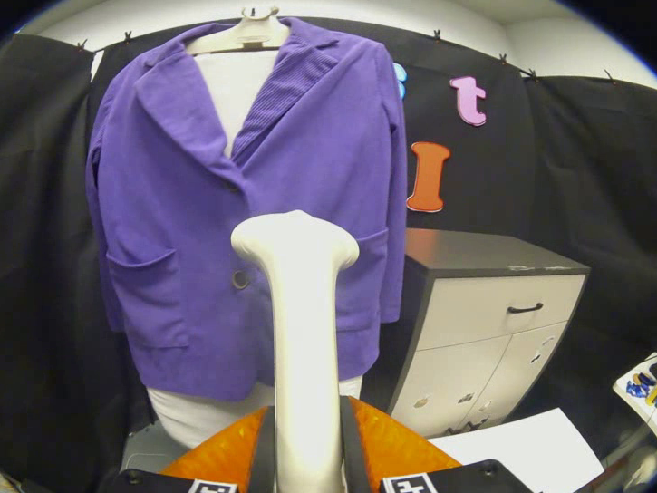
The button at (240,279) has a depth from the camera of 341 millimeters.
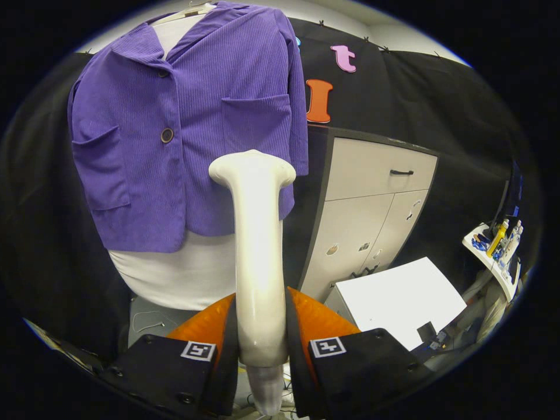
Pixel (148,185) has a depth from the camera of 229 millimeters.
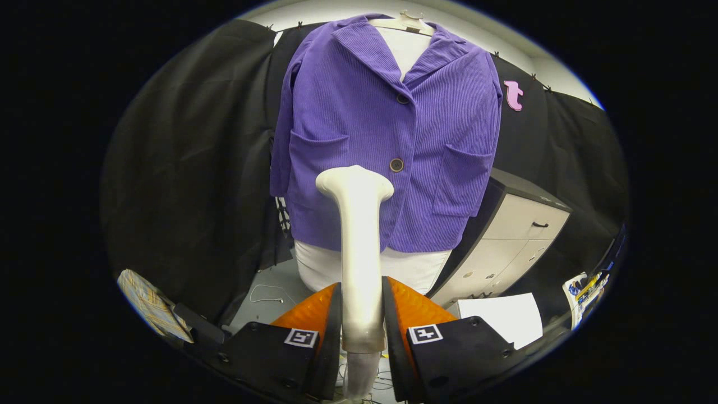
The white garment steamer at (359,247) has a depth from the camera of 136 millimeters.
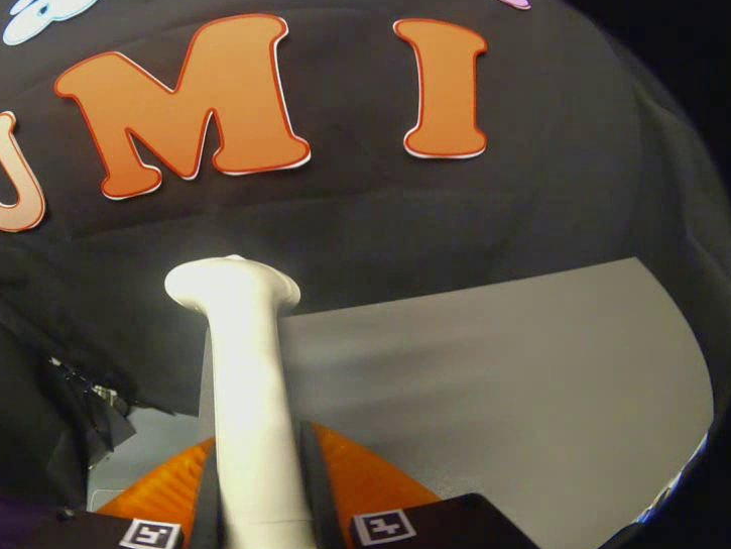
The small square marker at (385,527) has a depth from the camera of 61 millimeters.
